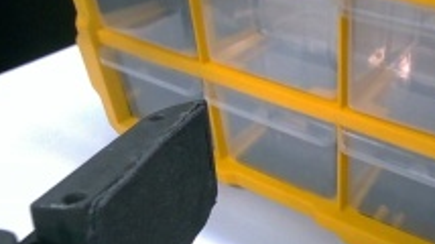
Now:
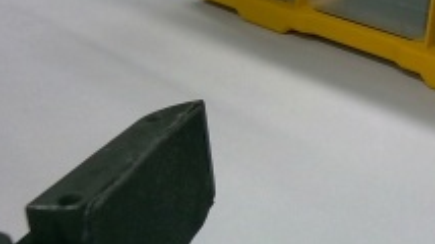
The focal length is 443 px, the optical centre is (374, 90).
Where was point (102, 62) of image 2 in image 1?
out of view
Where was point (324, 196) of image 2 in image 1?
out of view
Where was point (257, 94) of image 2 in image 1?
out of view
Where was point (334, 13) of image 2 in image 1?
[253, 164]
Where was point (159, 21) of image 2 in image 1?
hidden
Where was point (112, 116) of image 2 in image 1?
out of view
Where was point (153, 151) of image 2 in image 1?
on the gripper
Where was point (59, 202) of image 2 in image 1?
on the gripper
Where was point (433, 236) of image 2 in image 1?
out of view
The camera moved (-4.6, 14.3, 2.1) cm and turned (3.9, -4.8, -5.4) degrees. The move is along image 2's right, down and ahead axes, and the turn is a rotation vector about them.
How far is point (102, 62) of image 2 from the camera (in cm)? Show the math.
Match in image 1: out of view, so can't triangulate
Estimated depth: about 30.8 cm
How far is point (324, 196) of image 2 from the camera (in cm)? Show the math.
Match in image 1: out of view, so can't triangulate
Estimated depth: about 20.9 cm
